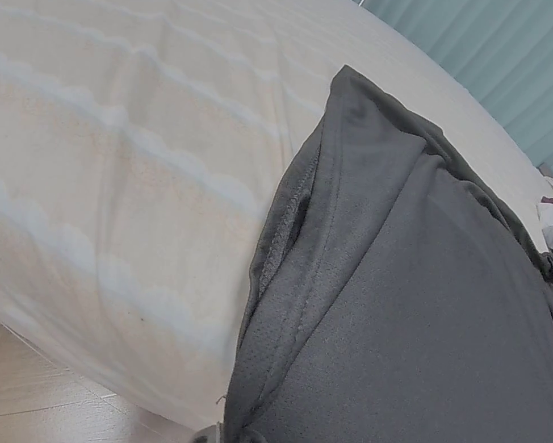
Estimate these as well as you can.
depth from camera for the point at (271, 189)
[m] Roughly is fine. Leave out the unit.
0.18
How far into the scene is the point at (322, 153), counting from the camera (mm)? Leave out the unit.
205
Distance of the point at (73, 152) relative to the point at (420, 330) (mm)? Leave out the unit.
240
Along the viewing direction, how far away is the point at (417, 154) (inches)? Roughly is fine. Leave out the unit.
11
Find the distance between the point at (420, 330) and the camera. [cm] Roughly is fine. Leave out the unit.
19
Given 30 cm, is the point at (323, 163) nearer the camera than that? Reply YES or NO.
YES
